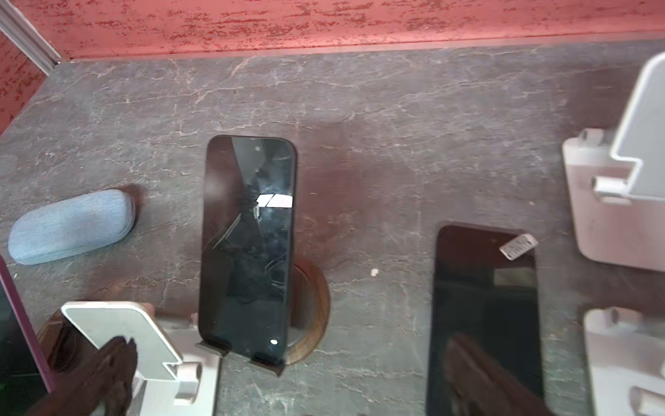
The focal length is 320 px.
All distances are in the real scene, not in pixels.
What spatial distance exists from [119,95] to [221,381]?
0.45m

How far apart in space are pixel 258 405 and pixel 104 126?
433 millimetres

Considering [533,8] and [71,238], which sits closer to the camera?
[71,238]

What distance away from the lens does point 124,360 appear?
94mm

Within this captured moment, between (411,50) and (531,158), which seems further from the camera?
(411,50)

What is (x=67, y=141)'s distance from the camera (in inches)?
17.37

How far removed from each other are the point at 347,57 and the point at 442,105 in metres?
0.14

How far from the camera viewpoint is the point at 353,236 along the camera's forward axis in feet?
1.06

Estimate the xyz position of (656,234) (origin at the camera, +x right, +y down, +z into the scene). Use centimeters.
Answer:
(24.3, 1.6, 29.3)

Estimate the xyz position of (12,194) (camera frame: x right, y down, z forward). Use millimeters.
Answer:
(-475, -17, 409)

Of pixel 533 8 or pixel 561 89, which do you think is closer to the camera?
pixel 561 89

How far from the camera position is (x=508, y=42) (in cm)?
40.4

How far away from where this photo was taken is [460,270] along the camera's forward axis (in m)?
0.29

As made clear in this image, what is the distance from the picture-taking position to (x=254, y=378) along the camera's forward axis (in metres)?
0.28

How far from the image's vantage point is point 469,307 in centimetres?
28.1

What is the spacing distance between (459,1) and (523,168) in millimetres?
209

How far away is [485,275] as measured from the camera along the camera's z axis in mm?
289

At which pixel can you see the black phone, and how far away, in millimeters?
(248, 241), 224 millimeters
